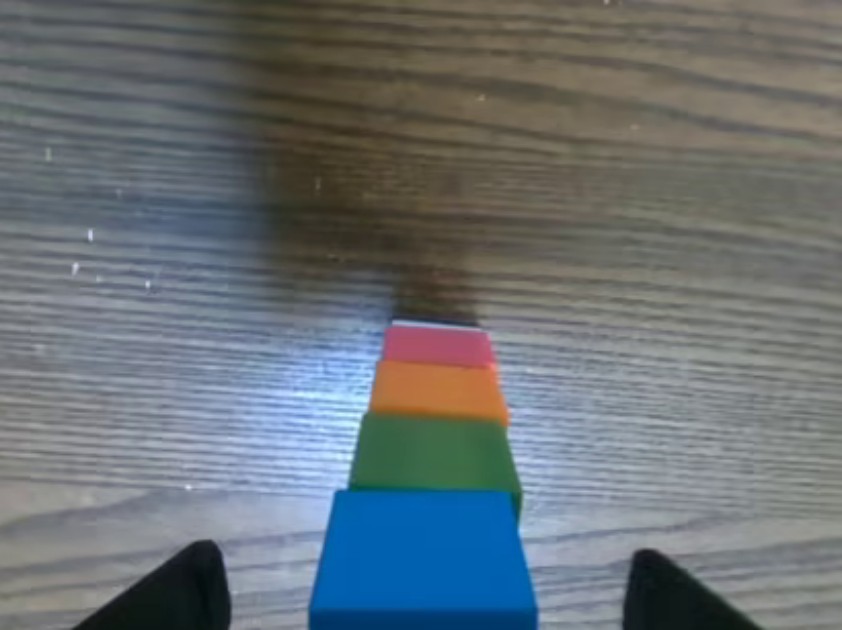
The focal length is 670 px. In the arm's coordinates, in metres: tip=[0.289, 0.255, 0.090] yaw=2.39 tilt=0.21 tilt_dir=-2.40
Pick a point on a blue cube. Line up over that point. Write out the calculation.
Blue cube: at (424, 628)
Where the gripper would land: (423, 582)
Gap right in the image ≈ 0.000 m
Gap up in the image ≈ 0.009 m (measured parallel to the ground, though from here the point appears below the landing spot)
Image right, in the arm's axes = (cos(yaw), sin(yaw)) = (cos(2.39), sin(2.39)) = (-0.731, 0.683)
Image up, in the arm's axes = (-sin(yaw), cos(yaw)) = (-0.683, -0.731)
Move = gap right × image right + gap up × image up = 0.000 × (-0.731, 0.683) + 0.009 × (-0.683, -0.731) = (-0.006, -0.007) m
Target = tip + move = (0.289, 0.255) + (-0.006, -0.007) = (0.283, 0.248) m
Length of the move = √((-0.006)² + (-0.007)²) = 0.009 m
Lined up already (within 0.02 m)? 0.009 < 0.02, so yes
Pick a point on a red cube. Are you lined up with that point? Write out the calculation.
Red cube: at (440, 343)
Where the gripper would land: (423, 582)
Gap right in the image ≈ 0.004 m
Gap up in the image ≈ 0.020 m
Image right, in the arm's axes = (cos(yaw), sin(yaw)) = (cos(2.39), sin(2.39)) = (-0.731, 0.683)
Image up, in the arm's axes = (-sin(yaw), cos(yaw)) = (-0.683, -0.731)
Move = gap right × image right + gap up × image up = 0.004 × (-0.731, 0.683) + 0.020 × (-0.683, -0.731) = (-0.017, -0.012) m
Target = tip + move = (0.289, 0.255) + (-0.017, -0.012) = (0.272, 0.243) m
Length of the move = √((-0.017)² + (-0.012)²) = 0.021 m
Lined up (within 0.02 m)? 0.021 ≥ 0.02, so no
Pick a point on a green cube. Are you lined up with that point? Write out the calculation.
Green cube: at (434, 452)
Where the gripper would land: (423, 582)
Gap right in the image ≈ 0.001 m
Gap up in the image ≈ 0.015 m
Image right, in the arm's axes = (cos(yaw), sin(yaw)) = (cos(2.39), sin(2.39)) = (-0.731, 0.683)
Image up, in the arm's axes = (-sin(yaw), cos(yaw)) = (-0.683, -0.731)
Move = gap right × image right + gap up × image up = 0.001 × (-0.731, 0.683) + 0.015 × (-0.683, -0.731) = (-0.011, -0.010) m
Target = tip + move = (0.289, 0.255) + (-0.011, -0.010) = (0.278, 0.245) m
Length of the move = √((-0.011)² + (-0.010)²) = 0.015 m
Lined up (within 0.02 m)? 0.015 < 0.02, so yes
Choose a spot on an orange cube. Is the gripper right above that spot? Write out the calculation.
Orange cube: at (440, 386)
Where the gripper would land: (423, 582)
Gap right in the image ≈ 0.003 m
Gap up in the image ≈ 0.018 m
Image right, in the arm's axes = (cos(yaw), sin(yaw)) = (cos(2.39), sin(2.39)) = (-0.731, 0.683)
Image up, in the arm's axes = (-sin(yaw), cos(yaw)) = (-0.683, -0.731)
Move = gap right × image right + gap up × image up = 0.003 × (-0.731, 0.683) + 0.018 × (-0.683, -0.731) = (-0.014, -0.011) m
Target = tip + move = (0.289, 0.255) + (-0.014, -0.011) = (0.275, 0.244) m
Length of the move = √((-0.014)² + (-0.011)²) = 0.018 m
Lined up (within 0.02 m)? 0.018 < 0.02, so yes
